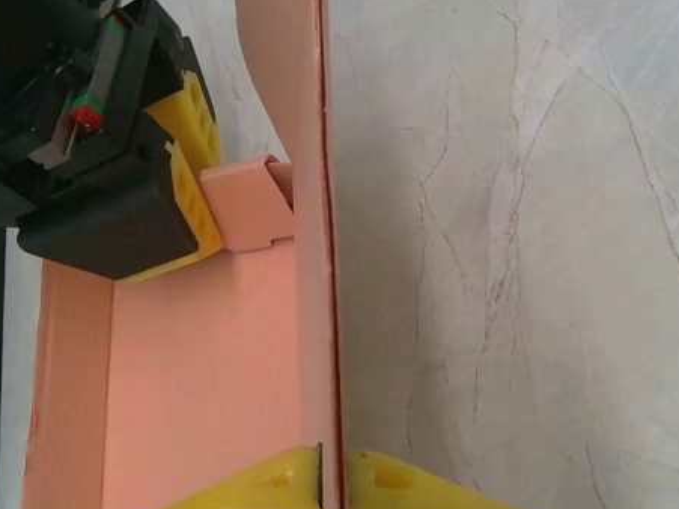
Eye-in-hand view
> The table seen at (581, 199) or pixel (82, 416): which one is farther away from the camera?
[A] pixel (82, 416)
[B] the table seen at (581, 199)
A
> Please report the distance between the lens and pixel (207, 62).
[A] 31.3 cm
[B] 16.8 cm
A
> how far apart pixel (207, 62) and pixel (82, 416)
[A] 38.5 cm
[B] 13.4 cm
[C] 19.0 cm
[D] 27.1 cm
C
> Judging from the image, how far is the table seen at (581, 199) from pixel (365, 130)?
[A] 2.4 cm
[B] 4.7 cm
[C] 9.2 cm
C
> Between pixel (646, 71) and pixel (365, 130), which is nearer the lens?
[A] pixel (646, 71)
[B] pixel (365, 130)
A
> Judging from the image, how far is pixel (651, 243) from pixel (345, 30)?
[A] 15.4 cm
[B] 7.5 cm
A
